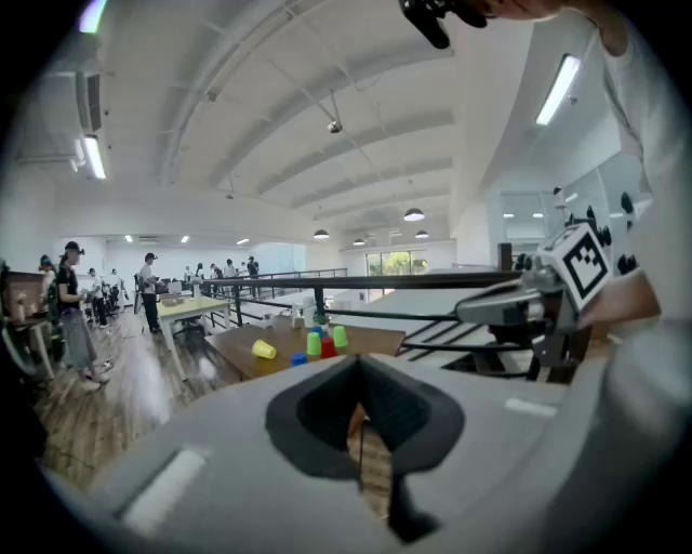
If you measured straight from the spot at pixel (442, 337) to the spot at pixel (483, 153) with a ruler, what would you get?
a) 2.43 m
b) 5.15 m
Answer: a)
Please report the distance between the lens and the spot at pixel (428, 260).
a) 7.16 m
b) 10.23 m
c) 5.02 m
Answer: c)
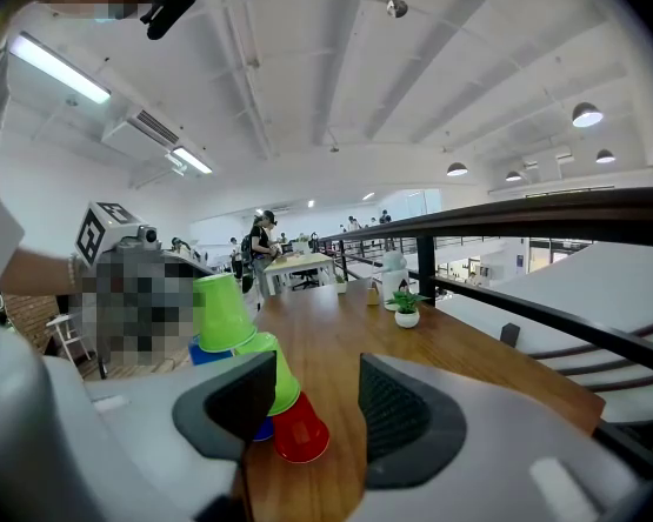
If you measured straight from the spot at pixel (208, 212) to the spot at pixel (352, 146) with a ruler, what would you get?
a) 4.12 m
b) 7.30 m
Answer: a)
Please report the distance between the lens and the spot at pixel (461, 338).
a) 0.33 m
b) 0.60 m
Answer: a)
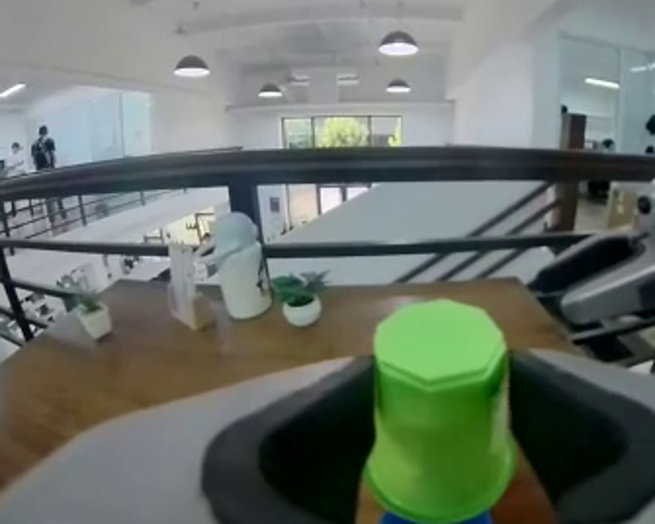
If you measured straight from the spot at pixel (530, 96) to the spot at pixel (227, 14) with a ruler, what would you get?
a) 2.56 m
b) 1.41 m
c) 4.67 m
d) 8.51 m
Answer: c)
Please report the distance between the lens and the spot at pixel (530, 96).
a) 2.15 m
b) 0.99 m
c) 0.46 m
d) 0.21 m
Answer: a)
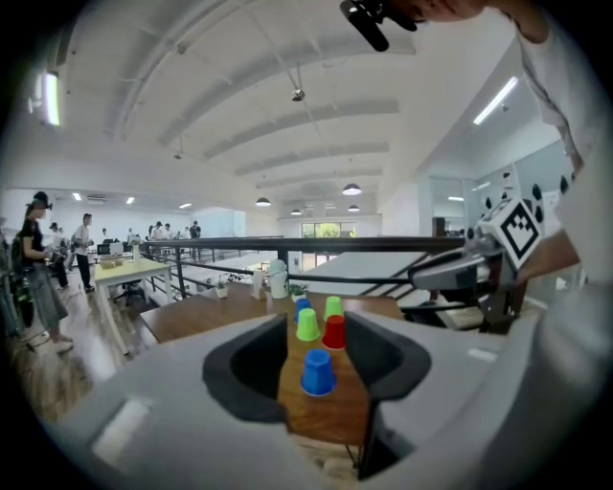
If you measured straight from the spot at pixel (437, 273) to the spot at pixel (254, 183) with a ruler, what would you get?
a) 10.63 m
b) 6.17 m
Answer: b)
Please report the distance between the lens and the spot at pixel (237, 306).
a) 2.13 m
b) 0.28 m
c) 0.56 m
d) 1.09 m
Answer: c)
